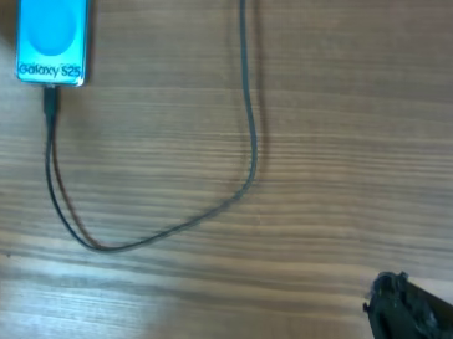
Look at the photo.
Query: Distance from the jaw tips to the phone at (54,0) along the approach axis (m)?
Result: 0.301
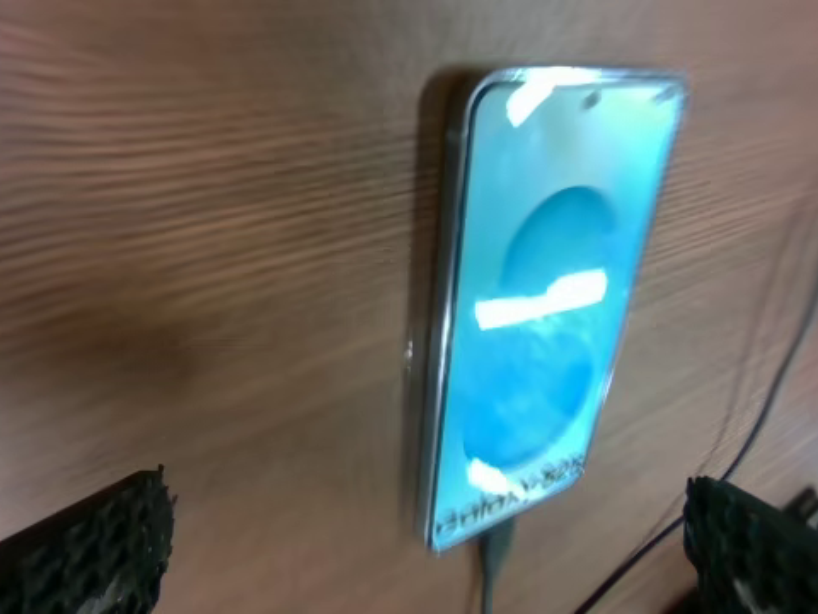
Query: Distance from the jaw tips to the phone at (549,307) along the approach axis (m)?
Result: 0.067
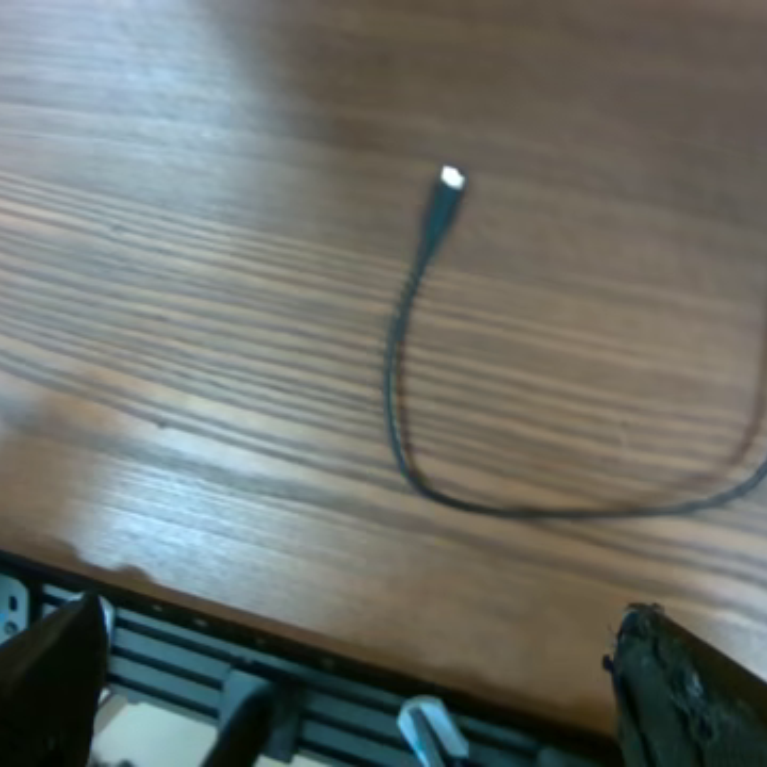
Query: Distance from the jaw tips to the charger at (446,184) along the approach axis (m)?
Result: 0.265
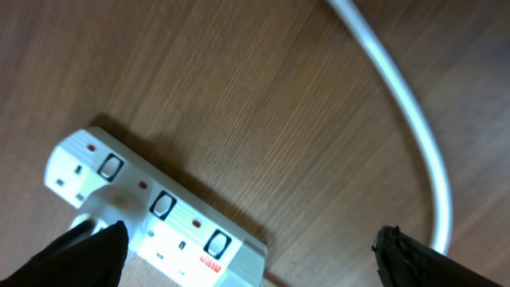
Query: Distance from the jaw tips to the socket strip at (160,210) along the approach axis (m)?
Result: 0.093
